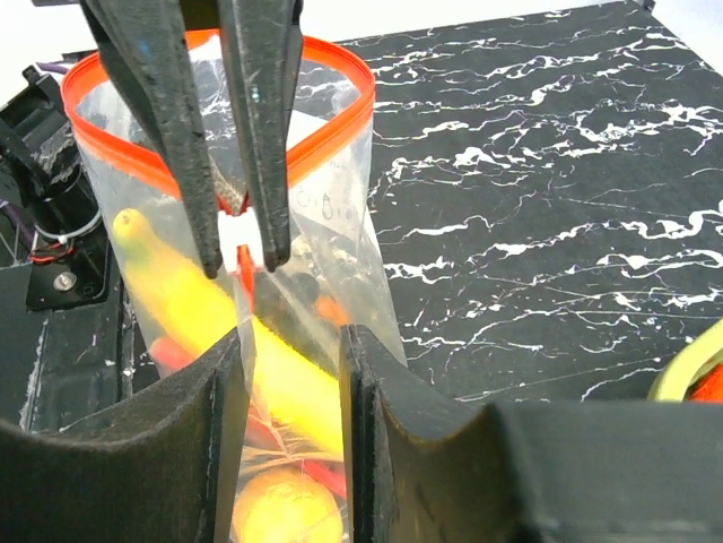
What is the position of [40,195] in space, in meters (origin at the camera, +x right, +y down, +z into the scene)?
(-0.263, -0.063, 0.380)

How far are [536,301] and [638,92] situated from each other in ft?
1.13

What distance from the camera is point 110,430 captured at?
65mm

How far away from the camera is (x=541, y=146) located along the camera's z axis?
544mm

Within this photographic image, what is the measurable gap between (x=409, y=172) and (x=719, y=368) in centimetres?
30.6

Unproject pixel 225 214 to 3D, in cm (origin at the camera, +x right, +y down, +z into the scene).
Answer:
(-3.1, -1.3, 11.1)

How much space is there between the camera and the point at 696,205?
1.640ft

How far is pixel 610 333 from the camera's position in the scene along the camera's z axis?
41.4 centimetres

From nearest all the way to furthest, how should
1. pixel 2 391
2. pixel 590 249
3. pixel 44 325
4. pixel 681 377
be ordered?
pixel 681 377 → pixel 2 391 → pixel 44 325 → pixel 590 249

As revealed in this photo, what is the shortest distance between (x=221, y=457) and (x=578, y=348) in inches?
14.31

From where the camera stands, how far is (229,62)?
3.80 inches

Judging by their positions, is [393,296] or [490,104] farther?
[490,104]

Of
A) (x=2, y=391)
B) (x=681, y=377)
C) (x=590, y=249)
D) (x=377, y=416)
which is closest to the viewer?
(x=377, y=416)

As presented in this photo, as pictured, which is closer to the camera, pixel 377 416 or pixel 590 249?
pixel 377 416

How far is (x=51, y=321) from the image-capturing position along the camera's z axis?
0.40 meters

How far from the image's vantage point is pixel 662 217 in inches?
19.27

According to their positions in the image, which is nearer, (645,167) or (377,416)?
(377,416)

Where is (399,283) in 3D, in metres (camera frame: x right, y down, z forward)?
(0.032, 0.010, 0.436)

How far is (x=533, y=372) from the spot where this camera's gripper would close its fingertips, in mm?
294

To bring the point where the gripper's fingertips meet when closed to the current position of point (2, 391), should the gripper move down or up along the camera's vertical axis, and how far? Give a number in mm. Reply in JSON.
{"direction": "down", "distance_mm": 77}

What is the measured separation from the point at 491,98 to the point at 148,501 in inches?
23.98

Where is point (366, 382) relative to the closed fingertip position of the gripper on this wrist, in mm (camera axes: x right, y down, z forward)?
(21, 3, -53)

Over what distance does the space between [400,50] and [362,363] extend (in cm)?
62.7

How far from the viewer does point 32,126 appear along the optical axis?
0.35 meters

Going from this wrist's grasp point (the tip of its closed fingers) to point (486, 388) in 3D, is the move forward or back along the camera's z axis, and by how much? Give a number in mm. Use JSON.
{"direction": "forward", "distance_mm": 234}

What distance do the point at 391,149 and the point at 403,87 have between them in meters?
0.11

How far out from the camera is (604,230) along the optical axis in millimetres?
477
